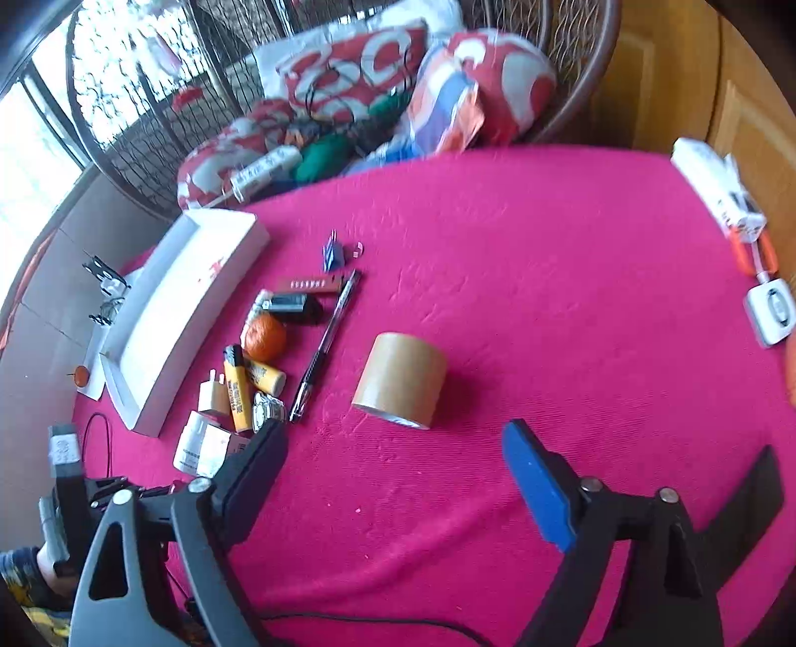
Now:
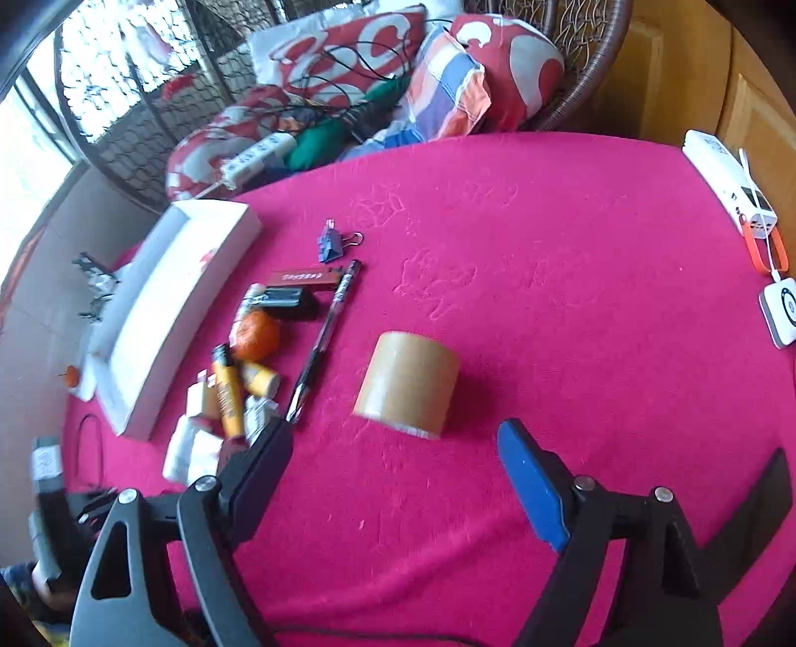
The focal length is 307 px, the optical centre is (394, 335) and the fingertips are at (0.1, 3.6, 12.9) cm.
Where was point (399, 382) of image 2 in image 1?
[394, 380]
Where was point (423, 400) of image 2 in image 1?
[415, 395]
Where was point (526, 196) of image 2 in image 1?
[518, 209]
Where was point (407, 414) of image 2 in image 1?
[400, 408]
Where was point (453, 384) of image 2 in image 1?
[442, 381]
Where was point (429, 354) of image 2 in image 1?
[421, 354]
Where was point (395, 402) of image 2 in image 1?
[389, 398]
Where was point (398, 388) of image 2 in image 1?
[393, 384]
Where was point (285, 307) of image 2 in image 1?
[291, 312]
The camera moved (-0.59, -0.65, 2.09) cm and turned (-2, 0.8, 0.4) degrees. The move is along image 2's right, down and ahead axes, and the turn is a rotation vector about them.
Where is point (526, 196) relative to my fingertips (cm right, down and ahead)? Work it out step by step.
In image 1: (518, 209)
Lens distortion: too large to triangulate
Depth by eye: about 23.8 cm
Right of the camera: about 11.9 cm
Down from the camera: about -12.6 cm
Offset = (right, down, depth) - fingertips = (11.9, -12.6, 23.8) - (0.1, 3.6, 12.9) = (11.8, -16.2, 10.9) cm
Is that point where the fingertips would close? no
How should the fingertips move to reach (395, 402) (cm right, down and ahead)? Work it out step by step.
In image 1: (389, 398)
Lens distortion: too large to triangulate
Depth by eye: about 15.4 cm
Right of the camera = (x - centre x) * depth / focal length = (395 - 394) * 15.4 / 307 = 0.1 cm
Down from the camera = (y - centre y) * depth / focal length = (402 - 335) * 15.4 / 307 = 3.4 cm
Offset = (right, down, depth) - fingertips = (0.1, 3.4, 15.4) - (0.1, 3.6, 12.9) = (0.0, -0.2, 2.5) cm
Is that point where the fingertips would close? no
